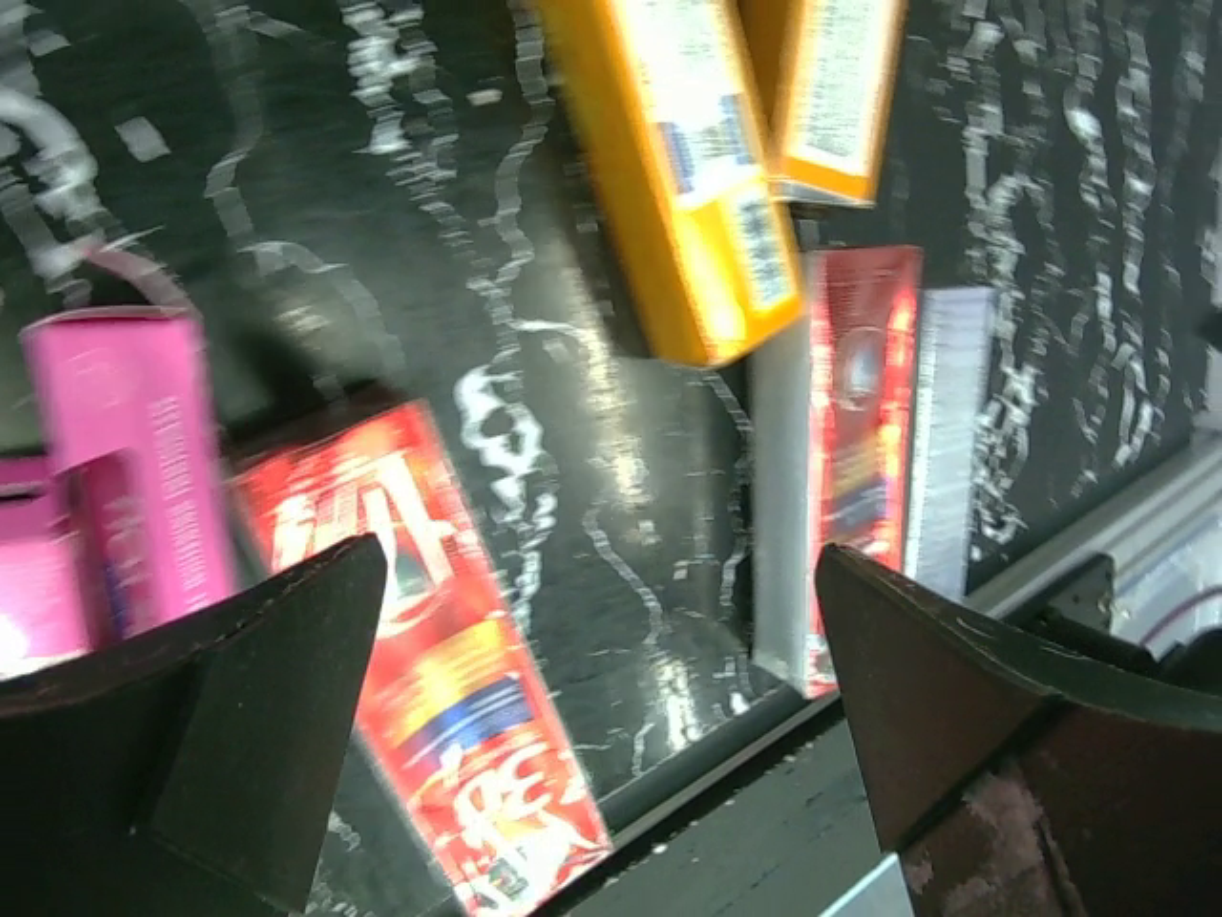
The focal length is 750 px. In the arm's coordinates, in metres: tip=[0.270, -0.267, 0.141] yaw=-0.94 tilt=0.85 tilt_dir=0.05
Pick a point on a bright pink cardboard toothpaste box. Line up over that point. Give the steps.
Bright pink cardboard toothpaste box: at (121, 373)
Spot straight below the gripper: (451, 482)
Error right in the picture ~ -0.080 m
Error up in the picture ~ 0.035 m
Picture right, in the arm's axes = (cos(yaw), sin(yaw)) = (cos(-0.94), sin(-0.94)) = (0.590, -0.808)
Picture up, in the arm's axes = (-sin(yaw), cos(yaw)) = (0.808, 0.590)
Move = error right * picture right + error up * picture up = -0.080 * (0.590, -0.808) + 0.035 * (0.808, 0.590) = (-0.019, 0.085) m
Target = tip + move = (0.270, -0.267) + (-0.019, 0.085) = (0.251, -0.182) m
Length of the move = sqrt((-0.019)**2 + 0.085**2) = 0.087 m
Lined up already (within 0.02 m)? 0.087 >= 0.02, so no
